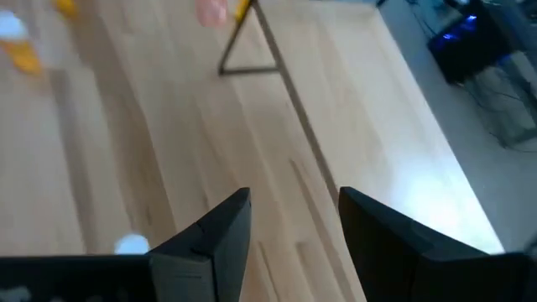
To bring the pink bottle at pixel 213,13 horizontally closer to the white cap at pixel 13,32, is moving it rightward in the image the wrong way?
Yes
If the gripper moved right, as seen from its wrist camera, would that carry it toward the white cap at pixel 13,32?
No
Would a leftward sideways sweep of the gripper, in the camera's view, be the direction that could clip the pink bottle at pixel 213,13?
Yes
